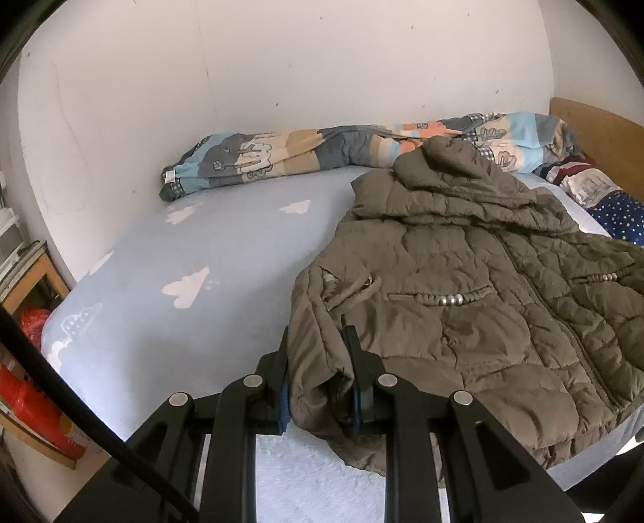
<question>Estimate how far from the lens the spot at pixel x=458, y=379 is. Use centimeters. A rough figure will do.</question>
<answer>16 cm</answer>
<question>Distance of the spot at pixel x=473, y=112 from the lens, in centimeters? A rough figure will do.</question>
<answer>88 cm</answer>
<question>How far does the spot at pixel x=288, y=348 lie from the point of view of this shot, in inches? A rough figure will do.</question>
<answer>4 in</answer>
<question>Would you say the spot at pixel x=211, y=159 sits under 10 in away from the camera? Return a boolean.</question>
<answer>false</answer>
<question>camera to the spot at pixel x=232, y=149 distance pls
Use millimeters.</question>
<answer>793 mm</answer>
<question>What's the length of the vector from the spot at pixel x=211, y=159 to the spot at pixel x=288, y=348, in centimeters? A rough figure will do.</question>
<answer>87 cm</answer>
